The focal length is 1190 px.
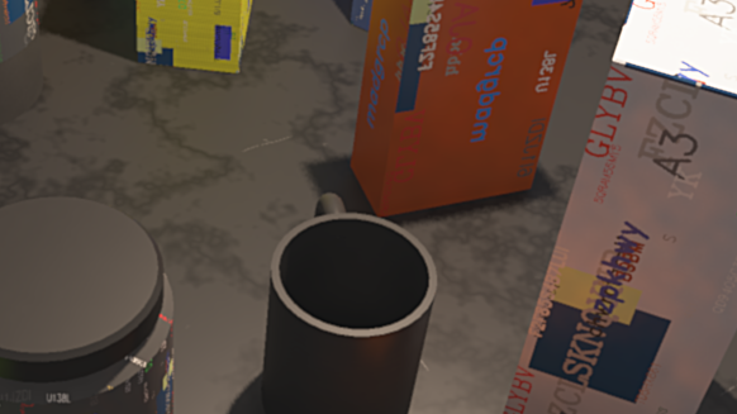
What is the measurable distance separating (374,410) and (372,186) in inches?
6.08

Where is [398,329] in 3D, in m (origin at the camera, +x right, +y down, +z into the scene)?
(0.011, 0.047, 0.454)

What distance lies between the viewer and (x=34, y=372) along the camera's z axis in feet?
1.261

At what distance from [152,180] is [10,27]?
10.5cm

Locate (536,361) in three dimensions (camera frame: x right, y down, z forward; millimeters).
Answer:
(70, 64, 496)

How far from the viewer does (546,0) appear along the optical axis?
548 millimetres

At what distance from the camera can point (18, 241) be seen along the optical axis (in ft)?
1.358

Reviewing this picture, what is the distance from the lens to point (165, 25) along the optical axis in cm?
66.3

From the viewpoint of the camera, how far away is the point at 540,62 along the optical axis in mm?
575

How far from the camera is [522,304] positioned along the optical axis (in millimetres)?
579

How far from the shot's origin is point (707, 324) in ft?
1.482

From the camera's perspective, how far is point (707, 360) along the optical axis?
464 mm

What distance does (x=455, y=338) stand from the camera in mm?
559

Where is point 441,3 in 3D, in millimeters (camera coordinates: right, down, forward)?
(32, -91, 525)
